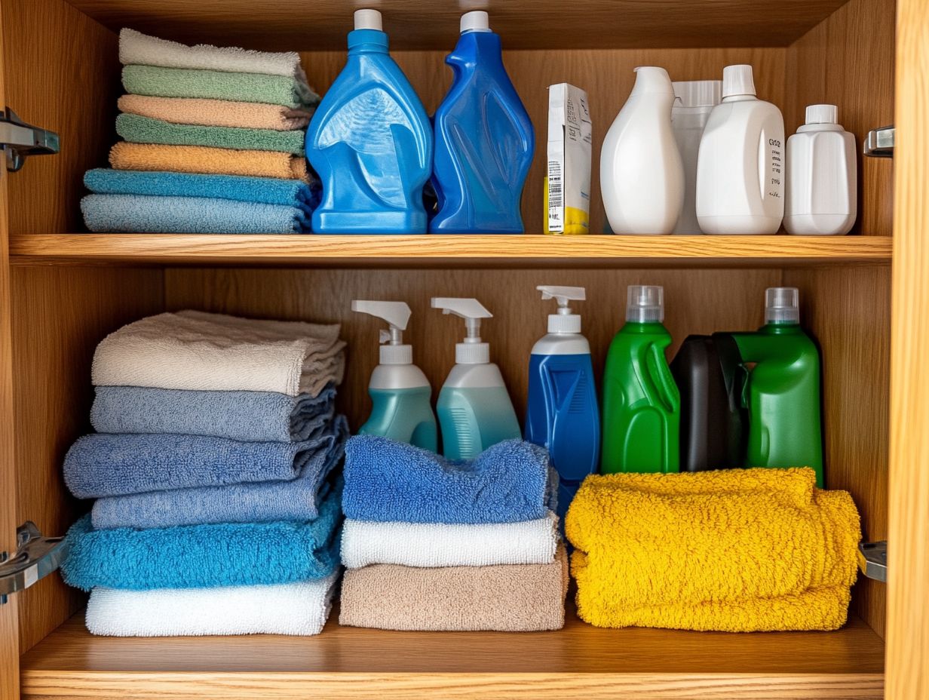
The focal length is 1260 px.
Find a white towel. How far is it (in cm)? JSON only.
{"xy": [221, 355], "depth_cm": 152.8}
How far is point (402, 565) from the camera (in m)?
1.484
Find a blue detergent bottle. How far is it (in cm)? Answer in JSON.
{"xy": [564, 397], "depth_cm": 163.3}
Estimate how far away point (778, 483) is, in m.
1.515
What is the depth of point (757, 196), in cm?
143.4
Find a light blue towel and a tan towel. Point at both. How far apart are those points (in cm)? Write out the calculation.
Light blue towel: pixel (203, 553), depth ≈ 146.0 cm
Tan towel: pixel (458, 598), depth ≈ 145.9 cm
Gap across the image ≈ 30.0 cm
Depth gap = 146.0 − 145.9 = 0.1 cm
Distance = √(gap across the image² + depth gap²) = √(30.0² + 0.1²) = 30.0 cm
